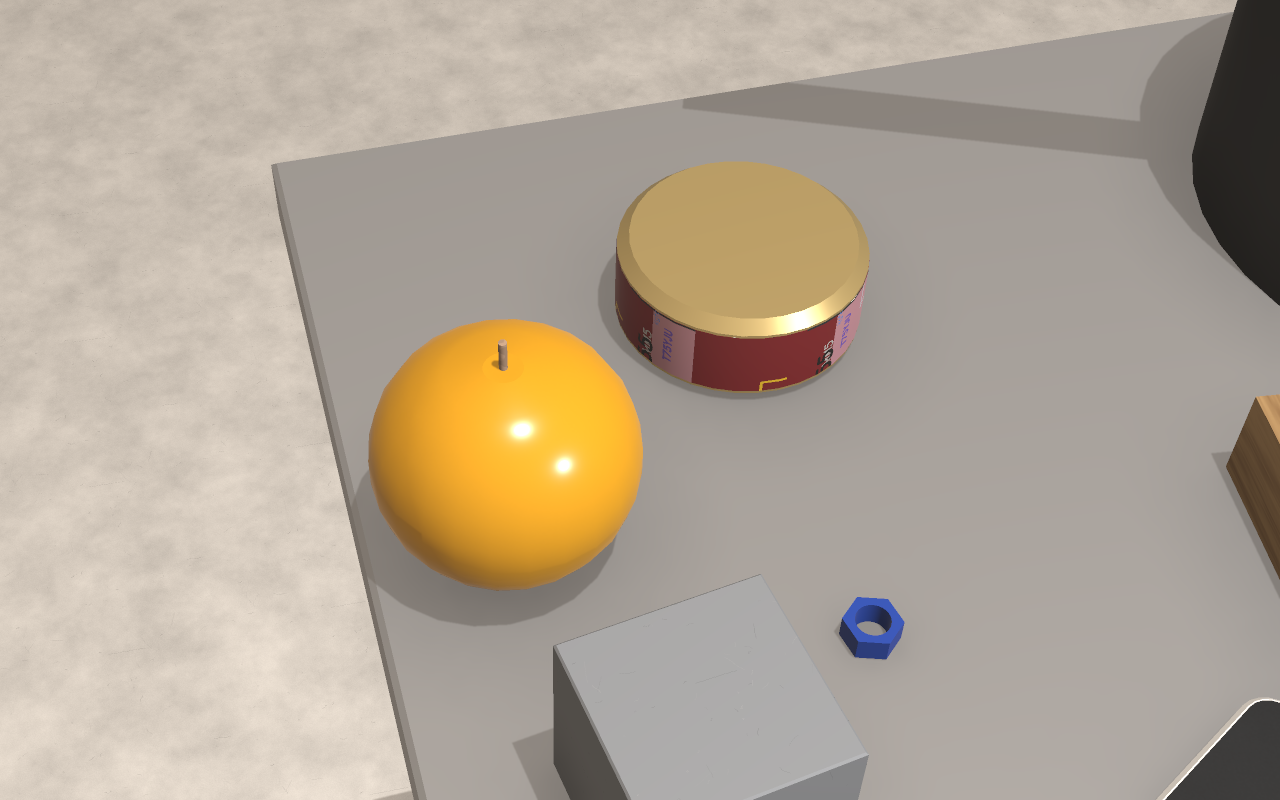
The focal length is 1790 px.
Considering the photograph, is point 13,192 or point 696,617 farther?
point 13,192

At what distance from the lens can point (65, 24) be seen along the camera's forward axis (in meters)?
2.239

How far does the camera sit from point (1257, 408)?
55.9cm

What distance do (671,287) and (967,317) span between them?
0.114 metres

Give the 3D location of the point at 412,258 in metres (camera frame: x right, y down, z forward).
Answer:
(-0.081, -0.050, 0.637)

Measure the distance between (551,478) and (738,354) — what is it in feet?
0.360

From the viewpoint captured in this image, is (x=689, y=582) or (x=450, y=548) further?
(x=689, y=582)

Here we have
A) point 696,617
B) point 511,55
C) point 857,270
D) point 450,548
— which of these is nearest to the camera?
point 696,617

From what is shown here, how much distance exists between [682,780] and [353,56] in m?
1.891

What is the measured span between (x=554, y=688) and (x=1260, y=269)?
1.043 ft

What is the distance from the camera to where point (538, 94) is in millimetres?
2177

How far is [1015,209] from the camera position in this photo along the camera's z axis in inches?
26.19

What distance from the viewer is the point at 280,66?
2.197 m

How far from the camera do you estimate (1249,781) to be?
1.630 ft

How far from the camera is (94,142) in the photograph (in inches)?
82.33

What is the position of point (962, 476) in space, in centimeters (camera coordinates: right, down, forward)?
(10.4, 2.5, 57.8)

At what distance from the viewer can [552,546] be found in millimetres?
502
